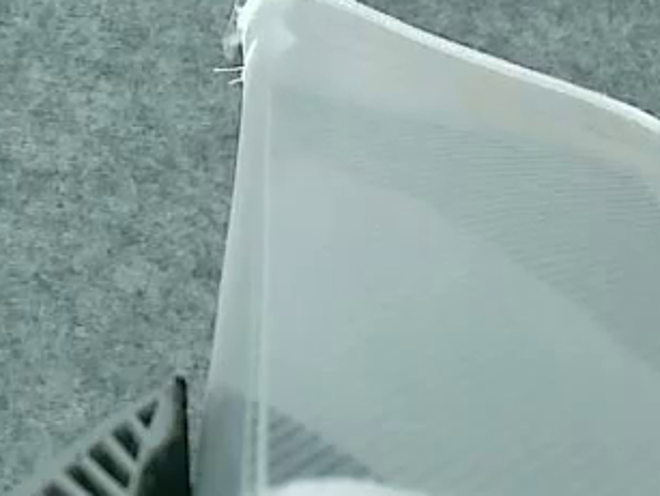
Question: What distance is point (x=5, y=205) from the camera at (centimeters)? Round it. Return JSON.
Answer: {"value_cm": 25}

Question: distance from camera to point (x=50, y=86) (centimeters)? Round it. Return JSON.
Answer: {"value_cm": 26}

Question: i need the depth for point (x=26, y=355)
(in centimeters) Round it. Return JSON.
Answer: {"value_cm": 23}

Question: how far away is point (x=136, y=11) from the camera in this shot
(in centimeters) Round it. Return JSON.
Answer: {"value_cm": 28}

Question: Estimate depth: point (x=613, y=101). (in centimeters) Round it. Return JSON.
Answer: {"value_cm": 29}

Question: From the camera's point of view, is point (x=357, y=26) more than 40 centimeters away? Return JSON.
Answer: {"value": false}

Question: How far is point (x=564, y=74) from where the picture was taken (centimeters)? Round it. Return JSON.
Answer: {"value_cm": 29}

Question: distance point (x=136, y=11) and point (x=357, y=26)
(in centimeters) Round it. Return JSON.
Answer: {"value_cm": 6}

